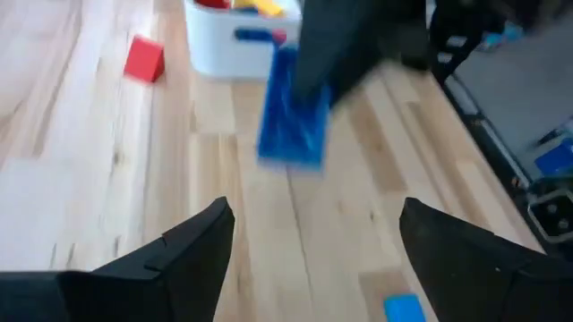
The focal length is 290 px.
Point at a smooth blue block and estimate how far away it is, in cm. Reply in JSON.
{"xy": [403, 308], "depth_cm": 21.9}
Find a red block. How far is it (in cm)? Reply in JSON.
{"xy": [146, 59], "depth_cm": 28.6}
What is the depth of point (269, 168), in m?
0.275
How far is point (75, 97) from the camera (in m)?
0.260
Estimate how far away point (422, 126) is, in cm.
37.6
